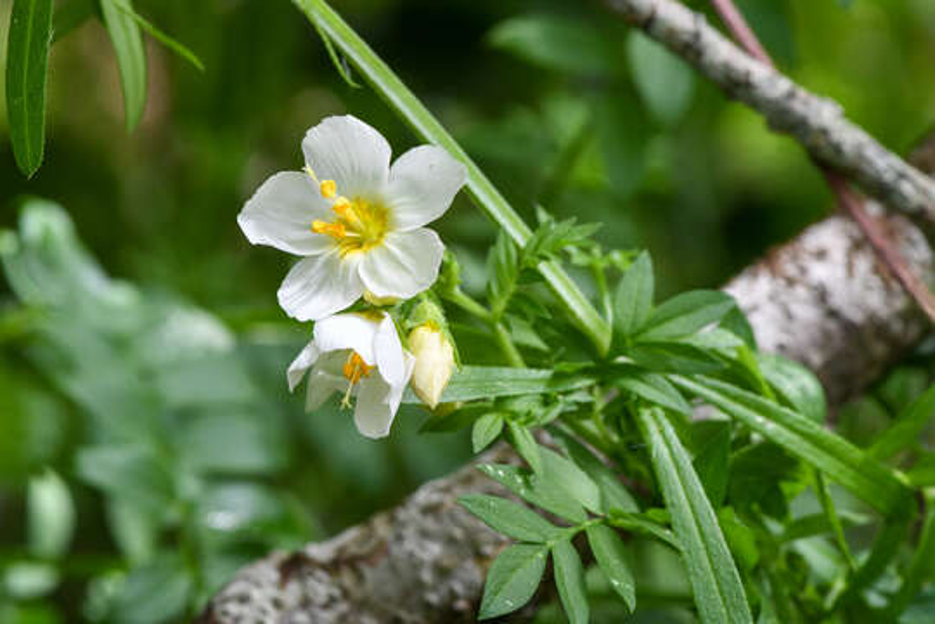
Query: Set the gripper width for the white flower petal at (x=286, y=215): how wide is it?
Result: 0.8cm
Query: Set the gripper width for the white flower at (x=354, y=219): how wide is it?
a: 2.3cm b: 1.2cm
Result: a
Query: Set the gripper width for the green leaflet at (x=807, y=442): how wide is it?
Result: 0.4cm
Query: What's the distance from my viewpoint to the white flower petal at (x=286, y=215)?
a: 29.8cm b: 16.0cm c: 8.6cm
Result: b
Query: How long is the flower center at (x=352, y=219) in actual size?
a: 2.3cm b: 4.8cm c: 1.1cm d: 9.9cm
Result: c
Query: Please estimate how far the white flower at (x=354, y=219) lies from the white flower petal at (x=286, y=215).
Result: 0.7cm
